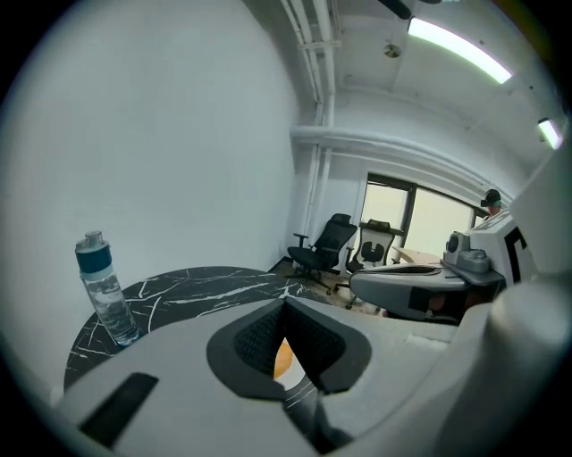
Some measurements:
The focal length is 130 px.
Estimate how far the point at (232, 130) lies from the point at (382, 162) in the physical scene. I need it in feet. 7 ft.
So how far away from us is the point at (175, 300) in this picture? I need it in feet. 1 ft.
How far away from the viewer does the point at (404, 171) sit? I need it in feet. 5 ft.
what is distance of the point at (338, 232) to the camera
I need it in feet. 6 ft.
What's the depth to the point at (357, 158)? I need it in feet. 6 ft.
What distance separates the point at (382, 162) from the camera? I need it in feet. 5 ft.
The point at (232, 129) is less than 1.8 ft from camera, true? (yes/no) No.
